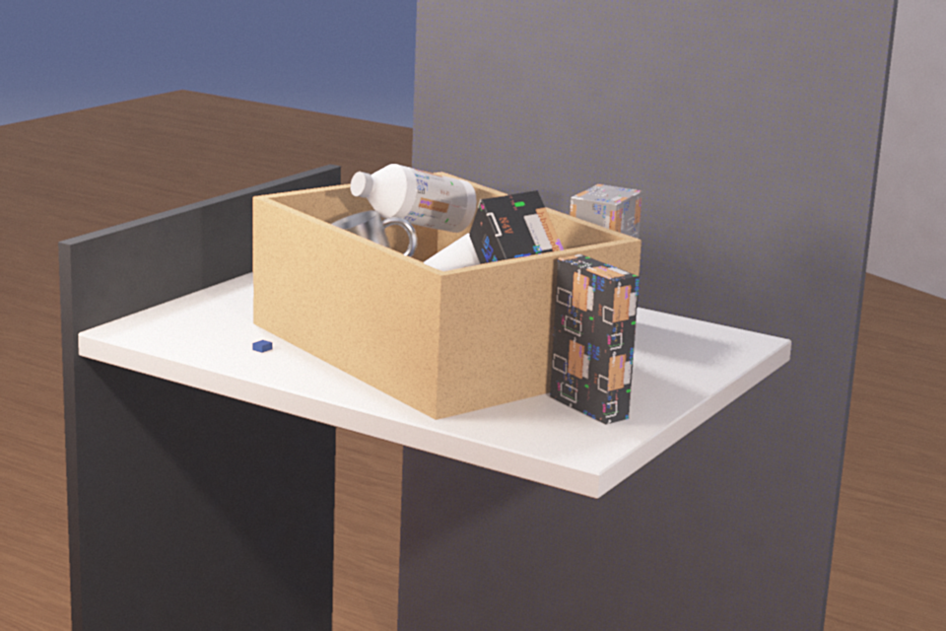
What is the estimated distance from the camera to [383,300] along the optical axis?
1945 millimetres

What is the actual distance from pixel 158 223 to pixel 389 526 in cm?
149.5

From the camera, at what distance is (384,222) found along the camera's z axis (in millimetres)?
2126

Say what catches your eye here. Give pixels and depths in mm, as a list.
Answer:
- bottle (418,197): 2132 mm

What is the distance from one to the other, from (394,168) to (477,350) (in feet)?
1.10

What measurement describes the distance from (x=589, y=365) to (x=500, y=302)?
0.408 feet

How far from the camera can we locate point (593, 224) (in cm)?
208.8

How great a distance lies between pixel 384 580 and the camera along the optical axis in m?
3.35

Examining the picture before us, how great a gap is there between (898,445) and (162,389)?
238.0 cm

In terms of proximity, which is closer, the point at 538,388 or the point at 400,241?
the point at 538,388

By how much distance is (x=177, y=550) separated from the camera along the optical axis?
239.6cm

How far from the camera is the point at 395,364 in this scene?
1946mm

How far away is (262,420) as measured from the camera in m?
2.51

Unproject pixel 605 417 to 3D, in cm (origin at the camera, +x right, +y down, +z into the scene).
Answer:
(15.0, 11.5, 190.5)

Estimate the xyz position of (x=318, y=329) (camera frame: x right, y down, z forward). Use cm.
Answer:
(-18.9, 1.8, 206.9)

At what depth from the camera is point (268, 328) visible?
85.33 inches

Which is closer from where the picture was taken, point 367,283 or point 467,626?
point 367,283

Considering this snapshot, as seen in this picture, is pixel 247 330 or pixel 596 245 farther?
pixel 247 330
